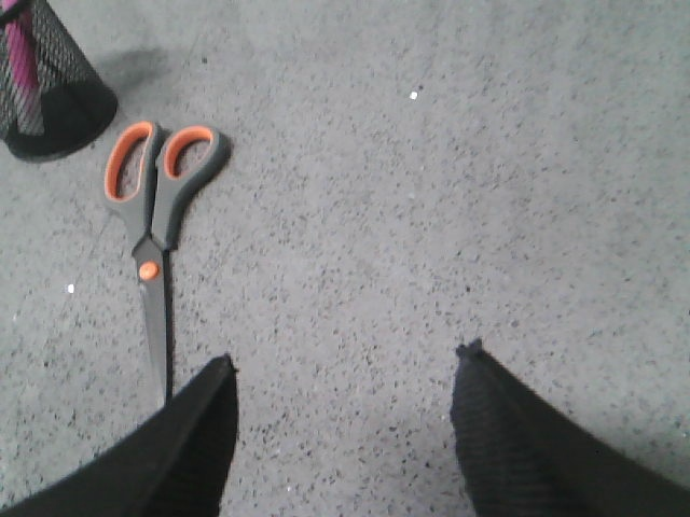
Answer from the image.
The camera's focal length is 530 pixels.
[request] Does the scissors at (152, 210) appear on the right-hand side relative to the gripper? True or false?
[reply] False.
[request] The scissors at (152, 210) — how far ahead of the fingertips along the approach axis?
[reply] About 203 mm along the axis.
